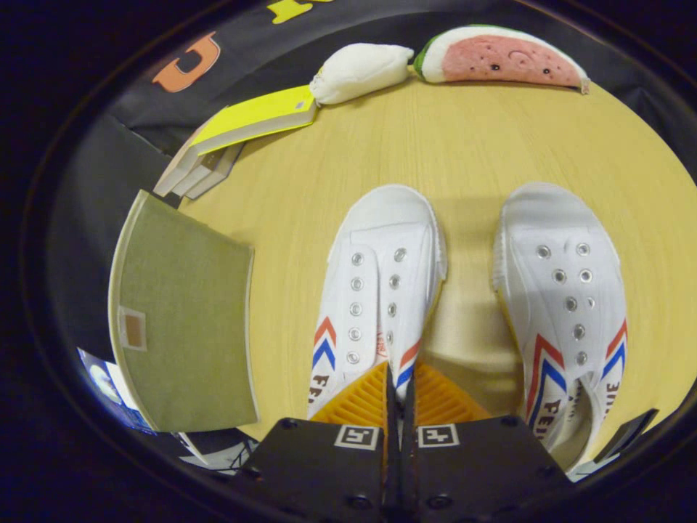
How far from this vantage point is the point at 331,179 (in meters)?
0.272

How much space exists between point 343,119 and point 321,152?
0.302ft

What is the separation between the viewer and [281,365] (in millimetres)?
223

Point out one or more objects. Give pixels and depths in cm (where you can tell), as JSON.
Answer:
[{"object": "white plush toy", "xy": [361, 71]}, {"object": "pale wooden tabletop", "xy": [474, 145], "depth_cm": 19.4}, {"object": "watermelon-slice plush", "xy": [503, 58]}, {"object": "yellow cover", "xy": [253, 120], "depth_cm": 32.9}, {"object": "olive-green fabric storage box", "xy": [184, 334]}]

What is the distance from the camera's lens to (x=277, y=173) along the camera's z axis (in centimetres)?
33.6

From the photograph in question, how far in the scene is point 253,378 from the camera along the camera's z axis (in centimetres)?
24.0

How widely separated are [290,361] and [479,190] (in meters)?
0.266

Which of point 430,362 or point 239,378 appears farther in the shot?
point 239,378

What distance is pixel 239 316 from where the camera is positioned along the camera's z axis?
0.254m

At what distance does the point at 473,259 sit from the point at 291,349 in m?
0.198

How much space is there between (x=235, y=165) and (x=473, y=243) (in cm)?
50.4

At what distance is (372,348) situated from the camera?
137mm

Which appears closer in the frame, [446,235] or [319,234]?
[446,235]

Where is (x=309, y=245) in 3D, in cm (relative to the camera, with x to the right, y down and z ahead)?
(-4.3, -2.0, 25.2)

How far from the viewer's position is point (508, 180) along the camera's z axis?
0.542ft

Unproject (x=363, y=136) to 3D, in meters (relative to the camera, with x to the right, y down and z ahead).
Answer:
(0.010, -0.194, 0.277)

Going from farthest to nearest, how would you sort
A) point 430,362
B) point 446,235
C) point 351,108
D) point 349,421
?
1. point 351,108
2. point 446,235
3. point 430,362
4. point 349,421

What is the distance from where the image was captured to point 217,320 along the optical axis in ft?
0.727
